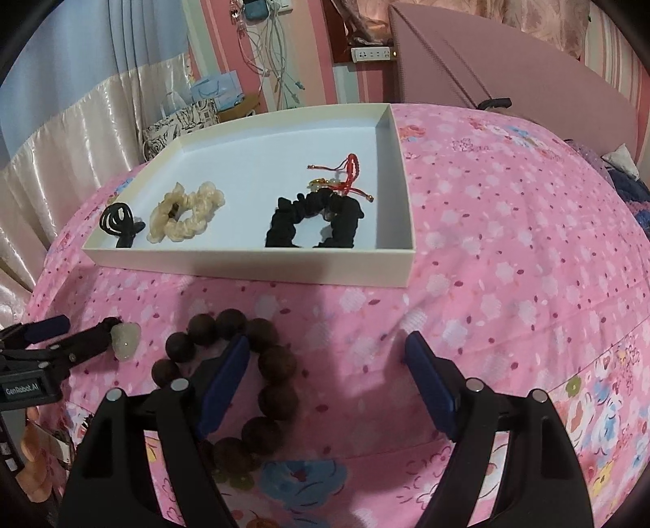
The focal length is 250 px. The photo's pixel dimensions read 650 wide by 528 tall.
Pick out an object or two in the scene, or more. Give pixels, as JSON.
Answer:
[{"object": "bead bracelet", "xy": [272, 366]}]

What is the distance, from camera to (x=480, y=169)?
0.647 feet

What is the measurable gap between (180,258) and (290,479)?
0.493ft

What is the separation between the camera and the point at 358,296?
5.62 inches

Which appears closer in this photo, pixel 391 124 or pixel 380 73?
pixel 391 124

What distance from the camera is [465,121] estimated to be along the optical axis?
262 millimetres

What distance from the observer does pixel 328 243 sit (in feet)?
0.490

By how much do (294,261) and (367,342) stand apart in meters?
0.058

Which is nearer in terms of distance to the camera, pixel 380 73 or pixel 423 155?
pixel 423 155

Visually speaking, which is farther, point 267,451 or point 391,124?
point 391,124

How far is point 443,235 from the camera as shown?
160mm

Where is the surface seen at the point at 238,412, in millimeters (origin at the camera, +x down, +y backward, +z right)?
(76, -109, -45)

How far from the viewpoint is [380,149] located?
0.788 ft

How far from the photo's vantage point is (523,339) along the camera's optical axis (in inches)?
4.13

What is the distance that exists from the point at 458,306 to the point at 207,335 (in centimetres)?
14.4

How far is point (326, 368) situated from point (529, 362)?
0.114 metres

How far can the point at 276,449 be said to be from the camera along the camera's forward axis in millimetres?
92

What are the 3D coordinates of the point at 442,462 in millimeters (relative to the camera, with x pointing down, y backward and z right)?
(90, -79, 53)
